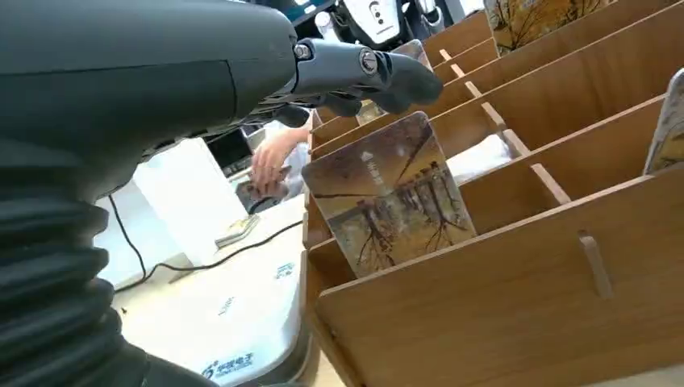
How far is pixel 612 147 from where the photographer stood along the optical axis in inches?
4.74

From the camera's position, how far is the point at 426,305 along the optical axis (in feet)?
0.391

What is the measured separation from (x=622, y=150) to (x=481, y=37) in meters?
0.127

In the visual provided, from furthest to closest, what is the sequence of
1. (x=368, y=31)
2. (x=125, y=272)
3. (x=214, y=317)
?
1. (x=368, y=31)
2. (x=125, y=272)
3. (x=214, y=317)

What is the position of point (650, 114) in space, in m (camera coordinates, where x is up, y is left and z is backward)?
(0.027, -0.102, -0.115)

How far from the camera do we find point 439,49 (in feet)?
0.721

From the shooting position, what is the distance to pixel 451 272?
0.372 ft

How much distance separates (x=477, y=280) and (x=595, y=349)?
50 millimetres

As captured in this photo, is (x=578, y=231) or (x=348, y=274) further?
(x=348, y=274)

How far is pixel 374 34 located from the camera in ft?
5.629

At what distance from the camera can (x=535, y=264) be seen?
10.8 cm

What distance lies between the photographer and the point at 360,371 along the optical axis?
13.4 centimetres

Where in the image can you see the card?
(389, 196)

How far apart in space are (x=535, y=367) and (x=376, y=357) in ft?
0.188

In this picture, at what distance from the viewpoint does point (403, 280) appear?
0.384ft

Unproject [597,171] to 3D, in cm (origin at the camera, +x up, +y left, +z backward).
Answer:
(0.9, -9.1, -12.4)

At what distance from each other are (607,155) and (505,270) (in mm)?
58

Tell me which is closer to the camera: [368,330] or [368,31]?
[368,330]
